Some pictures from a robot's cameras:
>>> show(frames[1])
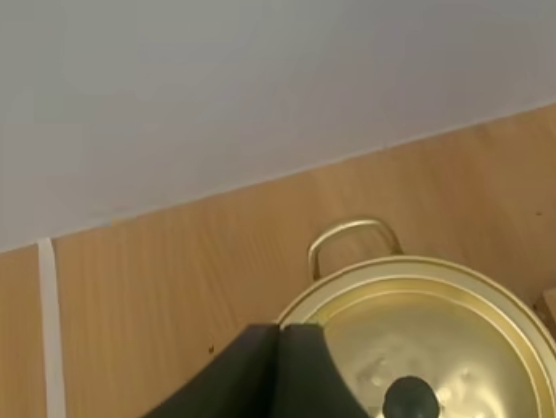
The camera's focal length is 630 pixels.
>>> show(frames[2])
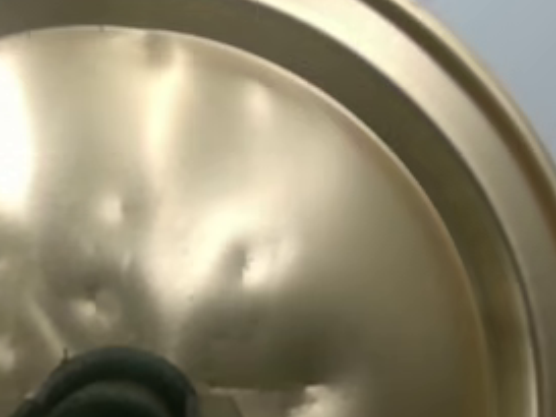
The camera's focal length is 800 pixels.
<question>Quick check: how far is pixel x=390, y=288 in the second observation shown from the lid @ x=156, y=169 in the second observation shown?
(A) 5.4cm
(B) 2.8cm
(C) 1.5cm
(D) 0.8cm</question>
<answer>(A)</answer>
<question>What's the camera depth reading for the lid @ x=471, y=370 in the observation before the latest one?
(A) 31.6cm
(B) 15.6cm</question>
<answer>(A)</answer>
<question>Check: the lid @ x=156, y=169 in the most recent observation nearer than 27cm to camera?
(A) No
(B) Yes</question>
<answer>(B)</answer>
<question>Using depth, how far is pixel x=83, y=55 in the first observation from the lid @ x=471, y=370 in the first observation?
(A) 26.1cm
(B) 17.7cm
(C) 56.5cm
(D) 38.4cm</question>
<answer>(A)</answer>
